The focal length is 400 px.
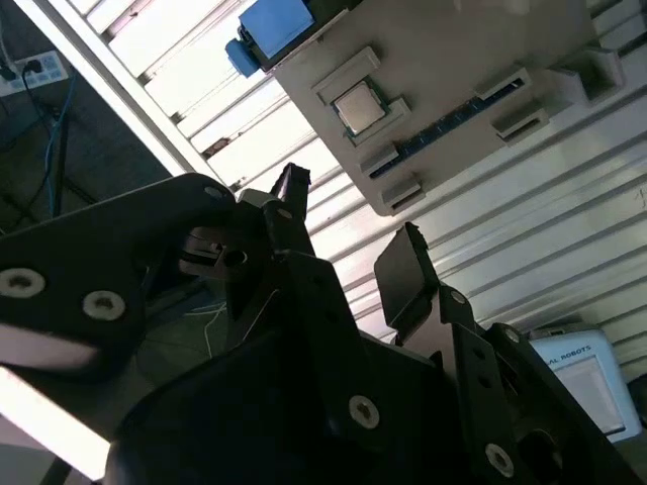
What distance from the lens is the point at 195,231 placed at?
104 mm

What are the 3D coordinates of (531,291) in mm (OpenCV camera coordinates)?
(226, 56, 431)

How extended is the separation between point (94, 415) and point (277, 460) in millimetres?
29

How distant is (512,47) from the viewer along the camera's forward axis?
1.005 ft

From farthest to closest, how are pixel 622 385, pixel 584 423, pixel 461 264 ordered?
pixel 622 385 → pixel 461 264 → pixel 584 423

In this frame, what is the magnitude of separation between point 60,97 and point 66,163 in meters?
0.21

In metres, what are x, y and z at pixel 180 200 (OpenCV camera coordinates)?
(-0.036, -0.010, 0.101)

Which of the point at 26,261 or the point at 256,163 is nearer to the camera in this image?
the point at 26,261

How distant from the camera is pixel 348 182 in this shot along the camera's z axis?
37.8 cm

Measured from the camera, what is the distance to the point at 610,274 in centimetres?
41.5

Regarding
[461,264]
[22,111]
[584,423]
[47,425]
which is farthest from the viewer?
[22,111]

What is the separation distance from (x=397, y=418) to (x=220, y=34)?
32.6 centimetres

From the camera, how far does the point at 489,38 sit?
0.30 m

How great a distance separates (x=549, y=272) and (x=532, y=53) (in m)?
0.22

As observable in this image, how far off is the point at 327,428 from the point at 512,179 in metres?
0.36

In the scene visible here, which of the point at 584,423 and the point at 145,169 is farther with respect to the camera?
the point at 145,169

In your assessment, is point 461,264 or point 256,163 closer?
point 256,163

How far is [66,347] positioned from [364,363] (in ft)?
0.17

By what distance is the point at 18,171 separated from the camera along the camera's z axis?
1.25 metres

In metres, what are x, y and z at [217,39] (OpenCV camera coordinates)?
(-0.084, -0.161, 0.320)

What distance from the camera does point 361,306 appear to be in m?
0.45

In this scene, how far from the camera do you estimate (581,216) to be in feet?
1.26

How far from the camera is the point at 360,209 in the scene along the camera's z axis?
1.286ft
